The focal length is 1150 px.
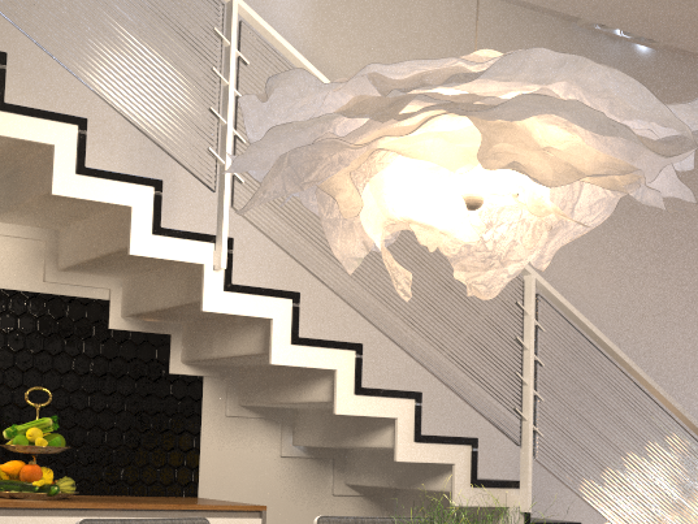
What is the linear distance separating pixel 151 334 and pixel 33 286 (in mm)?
557

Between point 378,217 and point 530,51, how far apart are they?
1.91ft

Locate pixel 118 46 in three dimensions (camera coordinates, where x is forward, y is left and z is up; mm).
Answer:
(3979, 795, 744)

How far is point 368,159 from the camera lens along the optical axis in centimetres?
265

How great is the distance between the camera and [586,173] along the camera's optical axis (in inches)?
95.3

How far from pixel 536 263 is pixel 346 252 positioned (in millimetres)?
444

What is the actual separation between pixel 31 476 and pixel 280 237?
1274mm

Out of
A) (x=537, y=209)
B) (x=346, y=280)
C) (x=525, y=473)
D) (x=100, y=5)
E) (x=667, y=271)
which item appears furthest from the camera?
(x=667, y=271)

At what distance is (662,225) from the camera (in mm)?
6858

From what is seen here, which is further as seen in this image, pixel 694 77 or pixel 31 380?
pixel 694 77

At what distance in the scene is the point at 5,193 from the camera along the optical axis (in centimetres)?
444

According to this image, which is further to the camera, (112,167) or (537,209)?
(112,167)

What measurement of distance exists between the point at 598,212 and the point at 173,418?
2.72m

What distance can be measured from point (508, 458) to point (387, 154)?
3.60m

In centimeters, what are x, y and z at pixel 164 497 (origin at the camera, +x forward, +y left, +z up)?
(483, 79, -100)

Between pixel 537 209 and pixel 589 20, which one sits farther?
pixel 589 20

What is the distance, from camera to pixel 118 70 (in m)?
3.97

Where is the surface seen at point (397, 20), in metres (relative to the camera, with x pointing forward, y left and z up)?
(5.92, -0.24, 1.21)

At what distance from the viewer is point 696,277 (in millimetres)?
6974

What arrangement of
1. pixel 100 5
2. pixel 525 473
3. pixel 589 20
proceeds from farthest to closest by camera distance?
pixel 589 20
pixel 525 473
pixel 100 5

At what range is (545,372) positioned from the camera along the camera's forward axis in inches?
194

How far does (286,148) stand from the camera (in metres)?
2.56

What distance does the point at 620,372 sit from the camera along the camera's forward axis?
17.0ft
